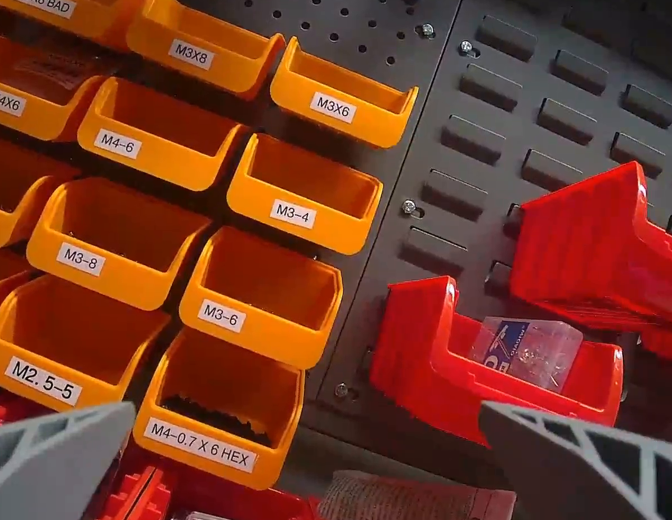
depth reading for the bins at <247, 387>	38 cm
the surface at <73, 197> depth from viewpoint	34 cm
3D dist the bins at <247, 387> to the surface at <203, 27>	28 cm
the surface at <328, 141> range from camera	43 cm
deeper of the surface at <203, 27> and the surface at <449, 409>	The surface at <203, 27>
